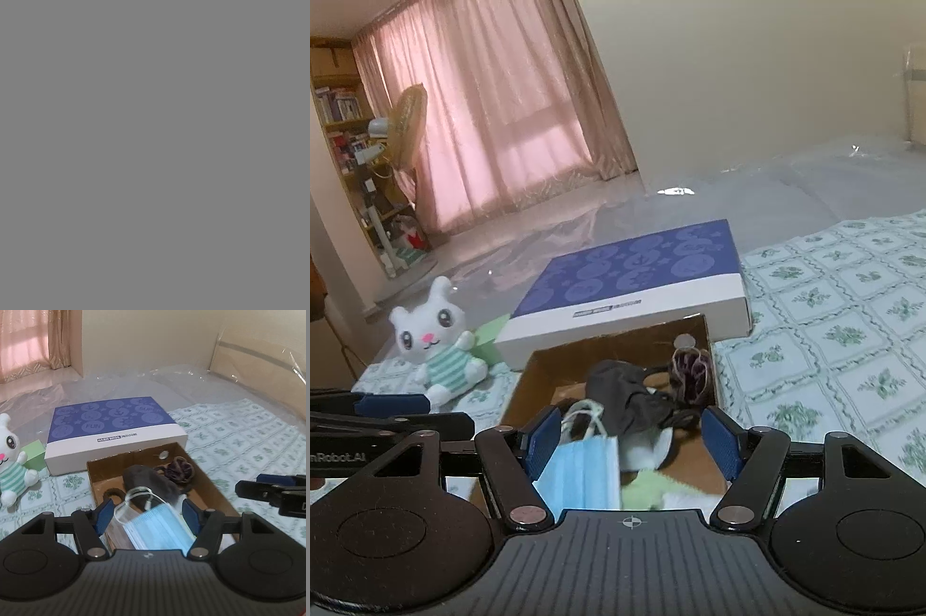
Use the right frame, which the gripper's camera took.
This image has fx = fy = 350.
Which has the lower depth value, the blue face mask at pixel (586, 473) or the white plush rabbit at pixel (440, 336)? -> The blue face mask is the nearer one.
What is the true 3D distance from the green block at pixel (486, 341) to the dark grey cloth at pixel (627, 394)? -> It's about 31.9 centimeters.
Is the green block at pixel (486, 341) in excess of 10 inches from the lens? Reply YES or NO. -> YES
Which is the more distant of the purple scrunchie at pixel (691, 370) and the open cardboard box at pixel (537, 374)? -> The open cardboard box lies farther out.
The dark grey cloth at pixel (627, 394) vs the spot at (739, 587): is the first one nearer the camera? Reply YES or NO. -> NO
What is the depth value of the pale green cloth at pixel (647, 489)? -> Somewhere near 25.1 centimeters.
